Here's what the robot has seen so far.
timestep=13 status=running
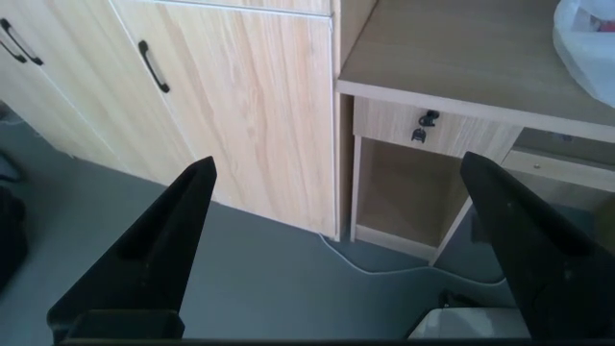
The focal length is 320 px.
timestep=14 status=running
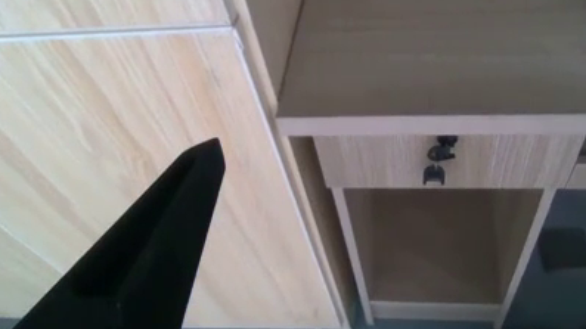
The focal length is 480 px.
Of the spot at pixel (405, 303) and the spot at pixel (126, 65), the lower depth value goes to the spot at pixel (126, 65).
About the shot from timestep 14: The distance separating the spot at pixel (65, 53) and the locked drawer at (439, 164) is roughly 380 millimeters.
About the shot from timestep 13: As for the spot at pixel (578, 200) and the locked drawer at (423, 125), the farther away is the spot at pixel (578, 200).
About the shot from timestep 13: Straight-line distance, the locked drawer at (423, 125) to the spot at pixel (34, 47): 974 millimeters.
